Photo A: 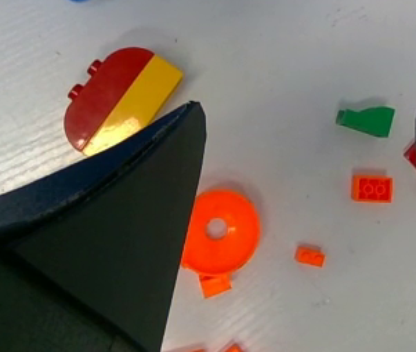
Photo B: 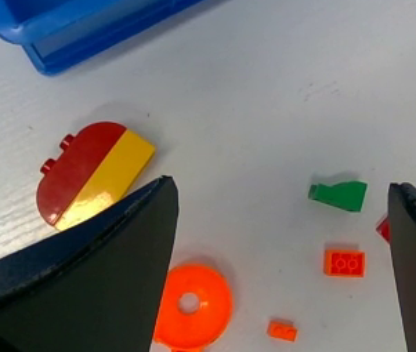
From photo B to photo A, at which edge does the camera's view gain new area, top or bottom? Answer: bottom
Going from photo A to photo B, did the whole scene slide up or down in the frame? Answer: down
